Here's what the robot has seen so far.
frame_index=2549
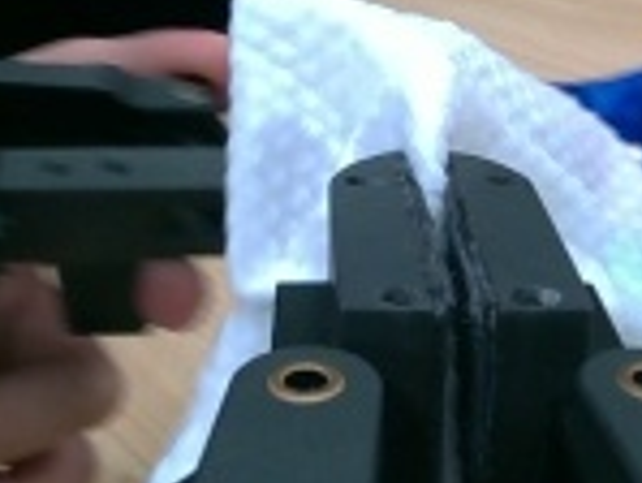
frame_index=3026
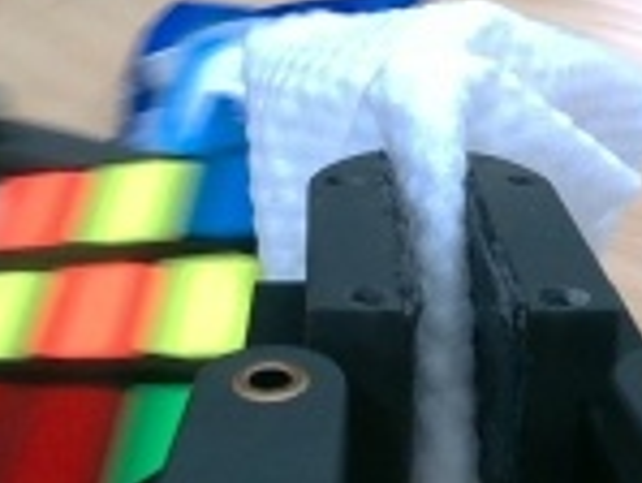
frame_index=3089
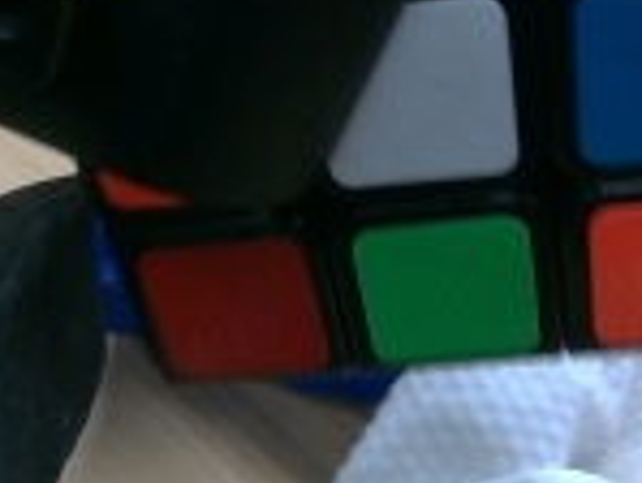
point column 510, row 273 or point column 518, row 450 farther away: Point column 518, row 450.
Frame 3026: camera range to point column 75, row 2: 49.0 cm.
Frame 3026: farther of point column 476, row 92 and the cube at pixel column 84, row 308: The cube at pixel column 84, row 308.
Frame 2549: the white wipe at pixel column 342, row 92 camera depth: 11.9 cm.
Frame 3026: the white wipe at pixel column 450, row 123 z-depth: 10.6 cm.
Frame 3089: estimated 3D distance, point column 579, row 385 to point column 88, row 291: 9.6 cm.
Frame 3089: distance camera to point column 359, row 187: 8.8 cm.
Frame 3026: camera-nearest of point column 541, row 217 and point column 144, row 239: Point column 541, row 217.
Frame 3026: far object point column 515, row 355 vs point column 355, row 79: Point column 355, row 79.
